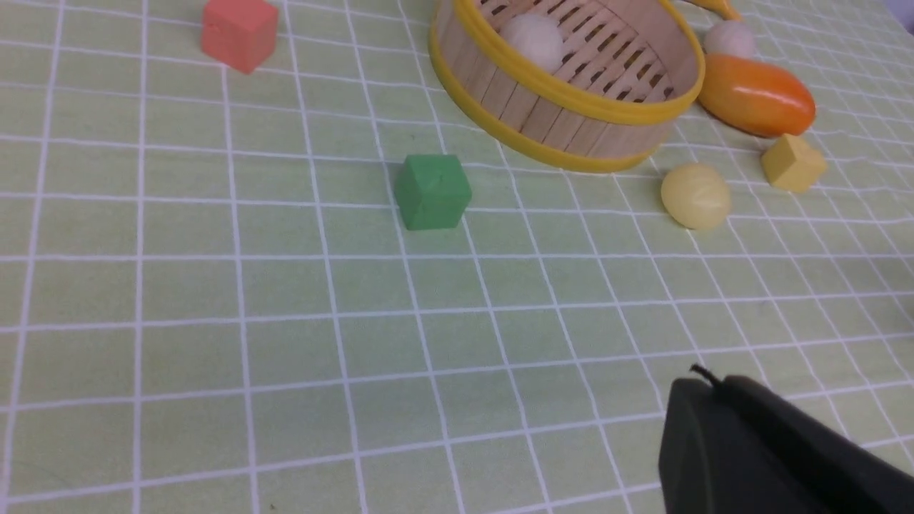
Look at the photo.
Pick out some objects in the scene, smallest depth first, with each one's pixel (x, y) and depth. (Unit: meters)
green cube: [431, 192]; 0.389 m
red cube: [239, 34]; 0.413 m
white egg: [538, 38]; 0.472 m
beige ball: [695, 195]; 0.482 m
yellow cube: [790, 164]; 0.559 m
brown basket: [630, 68]; 0.563 m
orange butternut squash: [753, 97]; 0.576 m
white egg: [730, 37]; 0.665 m

